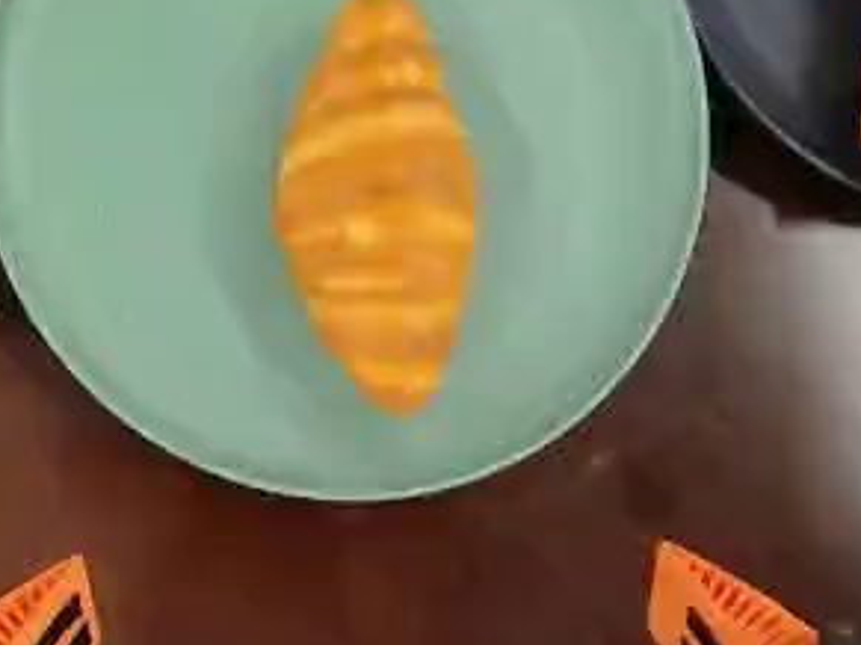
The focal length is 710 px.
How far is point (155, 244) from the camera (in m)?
0.25
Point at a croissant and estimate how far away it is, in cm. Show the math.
Location: (380, 202)
Edge pixels: (273, 199), (474, 199)
Size in the image = 474 − 273 = 201 px
Physical size ≈ 6.5 cm
Depth = focal length × physical size / size in the image = 710 × 6.5 / 201 = 23.0 cm
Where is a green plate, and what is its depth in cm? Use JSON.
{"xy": [119, 131], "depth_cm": 24.7}
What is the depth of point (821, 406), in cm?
28.6
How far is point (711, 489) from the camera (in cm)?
28.3
